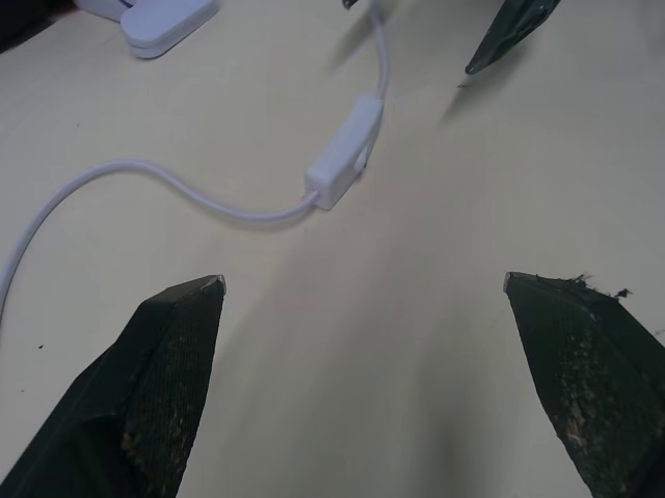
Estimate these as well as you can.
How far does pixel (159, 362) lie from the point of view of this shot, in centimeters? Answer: around 6.6 cm
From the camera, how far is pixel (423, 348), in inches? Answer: around 6.1 in
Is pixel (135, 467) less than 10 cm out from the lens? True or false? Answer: true
